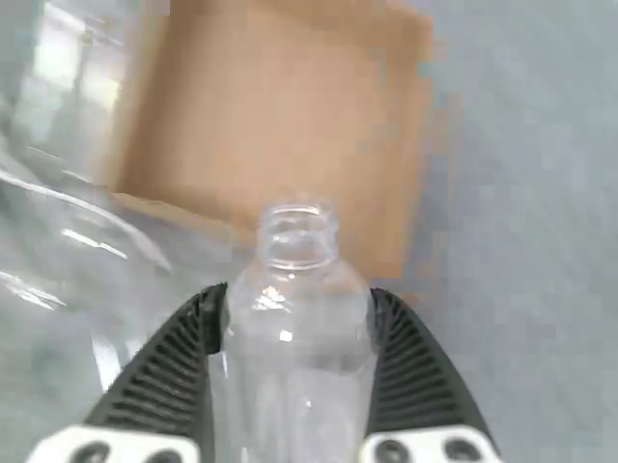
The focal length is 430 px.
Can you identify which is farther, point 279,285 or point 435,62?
point 435,62

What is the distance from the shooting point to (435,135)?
0.30 metres

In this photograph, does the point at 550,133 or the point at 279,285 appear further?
the point at 550,133

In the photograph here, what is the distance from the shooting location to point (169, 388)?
9.0cm

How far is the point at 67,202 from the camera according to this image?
0.791 ft

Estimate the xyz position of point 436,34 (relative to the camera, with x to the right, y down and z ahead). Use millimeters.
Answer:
(86, -143, 315)

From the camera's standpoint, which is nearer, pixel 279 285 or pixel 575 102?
pixel 279 285

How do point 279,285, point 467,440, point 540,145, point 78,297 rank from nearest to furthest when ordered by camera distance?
point 467,440 → point 279,285 → point 78,297 → point 540,145

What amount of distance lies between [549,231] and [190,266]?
0.824 ft

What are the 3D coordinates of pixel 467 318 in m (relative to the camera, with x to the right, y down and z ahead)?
(0.101, 0.058, 0.292)

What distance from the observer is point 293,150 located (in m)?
0.28

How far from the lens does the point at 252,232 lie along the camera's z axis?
26.4 cm

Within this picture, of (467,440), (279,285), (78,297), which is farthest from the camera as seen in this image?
(78,297)

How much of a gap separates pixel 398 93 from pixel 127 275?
0.685 feet

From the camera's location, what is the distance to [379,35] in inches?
11.73

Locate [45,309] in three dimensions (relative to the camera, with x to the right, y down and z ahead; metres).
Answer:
(-0.144, 0.041, 0.232)

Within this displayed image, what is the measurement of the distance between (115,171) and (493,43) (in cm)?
28.2

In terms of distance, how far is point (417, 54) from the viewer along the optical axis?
0.30m

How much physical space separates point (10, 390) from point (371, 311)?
0.21 m

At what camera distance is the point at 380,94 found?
296 mm

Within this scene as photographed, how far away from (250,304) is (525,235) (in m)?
0.26

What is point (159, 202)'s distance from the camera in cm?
25.2

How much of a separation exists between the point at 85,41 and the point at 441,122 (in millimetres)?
230
